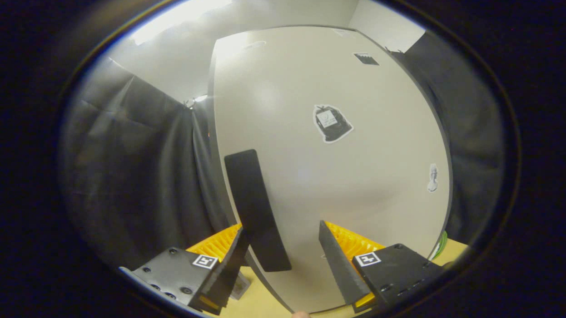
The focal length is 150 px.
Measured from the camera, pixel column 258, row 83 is 170 mm away.
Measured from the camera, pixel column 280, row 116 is 161 mm away.
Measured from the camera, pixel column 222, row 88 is 173 mm away.
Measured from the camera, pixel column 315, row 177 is 149 mm away.
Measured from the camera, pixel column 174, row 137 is 707 mm away.
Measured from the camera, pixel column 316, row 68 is 170 mm away.
